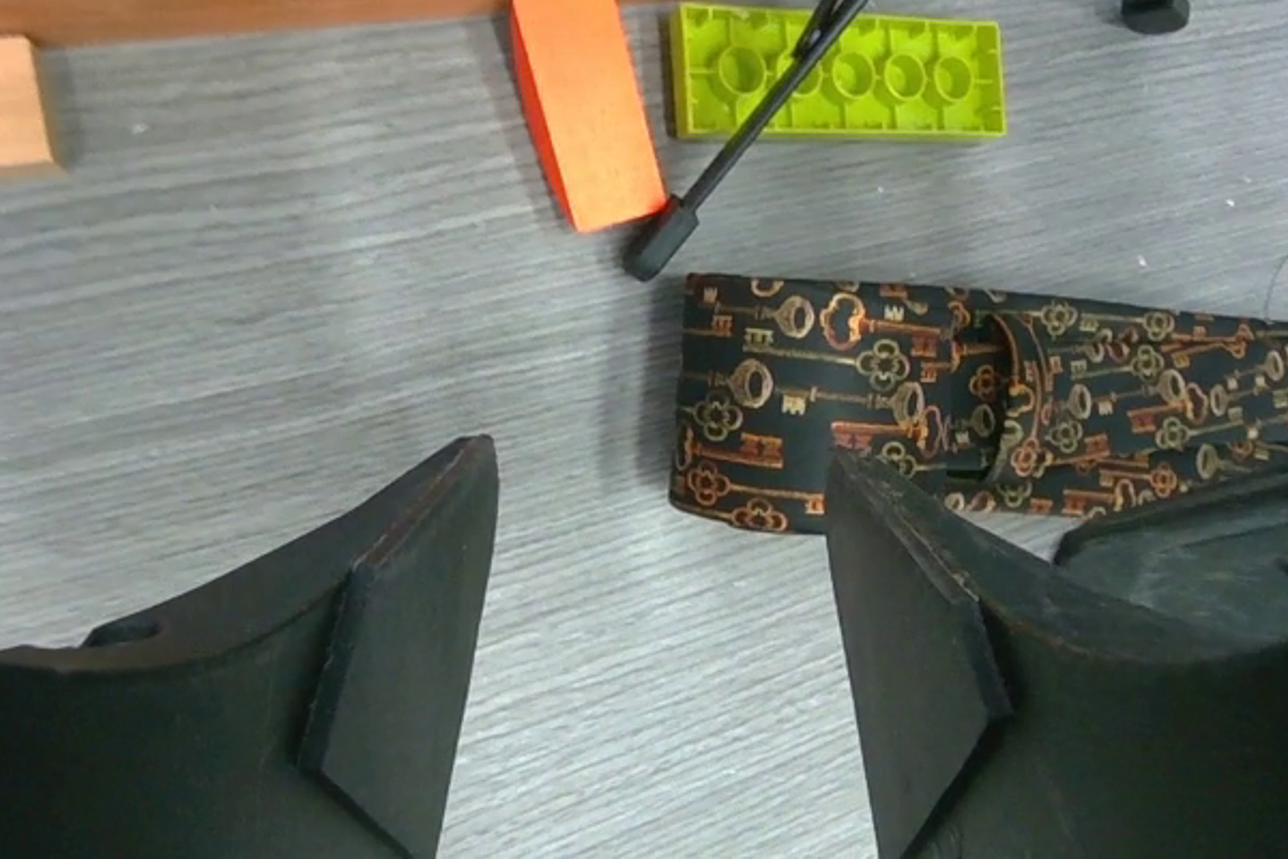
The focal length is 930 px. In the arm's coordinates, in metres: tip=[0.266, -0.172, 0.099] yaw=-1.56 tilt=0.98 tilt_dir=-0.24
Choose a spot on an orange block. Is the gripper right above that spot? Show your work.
Orange block: at (574, 65)
Going straight down, the gripper lands at: (539, 439)
Offset right in the picture ≈ 0.002 m
Offset up in the picture ≈ 0.086 m
Picture right, in the arm's axes = (cos(yaw), sin(yaw)) = (cos(-1.56), sin(-1.56)) = (0.011, -1.000)
Picture up, in the arm's axes = (-sin(yaw), cos(yaw)) = (1.000, 0.011)
Move = offset right · picture right + offset up · picture up = 0.002 · (0.011, -1.000) + 0.086 · (1.000, 0.011) = (0.086, -0.001) m
Target = tip + move = (0.266, -0.172) + (0.086, -0.001) = (0.352, -0.173) m
Length of the move = √(0.086² + (-0.001)²) = 0.086 m
Lined up (within 0.02 m)? 0.086 ≥ 0.02, so no
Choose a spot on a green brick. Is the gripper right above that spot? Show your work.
Green brick: at (902, 84)
Going straight down, the gripper lands at: (539, 439)
Offset right in the picture ≈ 0.098 m
Offset up in the picture ≈ 0.097 m
Picture right, in the arm's axes = (cos(yaw), sin(yaw)) = (cos(-1.56), sin(-1.56)) = (0.011, -1.000)
Picture up, in the arm's axes = (-sin(yaw), cos(yaw)) = (1.000, 0.011)
Move = offset right · picture right + offset up · picture up = 0.098 · (0.011, -1.000) + 0.097 · (1.000, 0.011) = (0.098, -0.097) m
Target = tip + move = (0.266, -0.172) + (0.098, -0.097) = (0.364, -0.269) m
Length of the move = √(0.098² + (-0.097)²) = 0.138 m
Lined up (within 0.02 m)? 0.138 ≥ 0.02, so no
